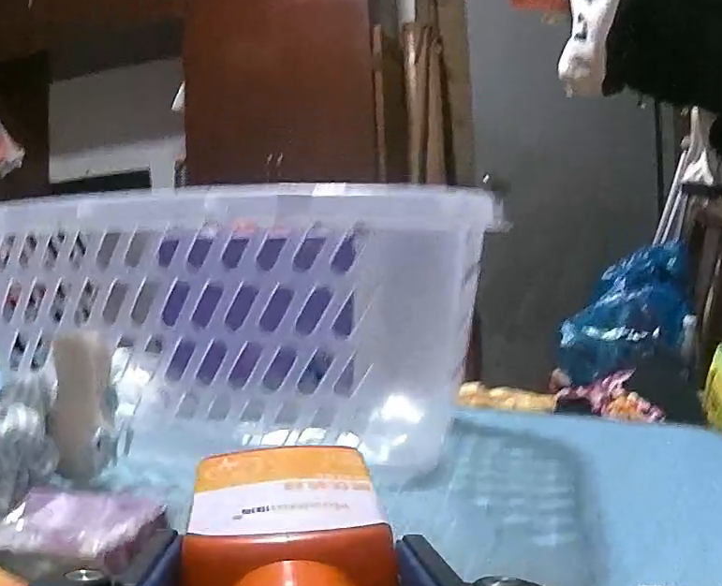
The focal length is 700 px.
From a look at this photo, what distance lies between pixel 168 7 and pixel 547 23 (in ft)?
5.011

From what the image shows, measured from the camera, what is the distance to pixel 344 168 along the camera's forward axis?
255.4cm

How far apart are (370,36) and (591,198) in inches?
41.18

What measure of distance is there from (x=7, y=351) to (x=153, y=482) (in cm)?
11.4

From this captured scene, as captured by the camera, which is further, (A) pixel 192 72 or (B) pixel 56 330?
(A) pixel 192 72

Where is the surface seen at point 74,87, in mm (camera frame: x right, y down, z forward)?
(-1454, -1109, 3325)

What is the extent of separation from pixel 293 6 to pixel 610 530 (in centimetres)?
259.9

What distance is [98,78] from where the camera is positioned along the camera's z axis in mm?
3282

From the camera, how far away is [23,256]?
31.3cm

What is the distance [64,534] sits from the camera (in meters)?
0.173

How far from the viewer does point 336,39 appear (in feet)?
8.236

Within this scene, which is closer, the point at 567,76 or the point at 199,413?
the point at 199,413

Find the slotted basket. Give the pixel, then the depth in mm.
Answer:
(243, 308), 295 mm

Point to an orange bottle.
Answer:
[290, 581]

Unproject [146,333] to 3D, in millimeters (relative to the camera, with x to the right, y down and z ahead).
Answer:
(-98, 18, 310)

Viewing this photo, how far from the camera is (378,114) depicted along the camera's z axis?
8.244 feet

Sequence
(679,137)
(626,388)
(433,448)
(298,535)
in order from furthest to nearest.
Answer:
(679,137) → (626,388) → (433,448) → (298,535)

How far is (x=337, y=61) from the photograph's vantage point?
2.521m

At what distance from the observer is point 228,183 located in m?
2.670
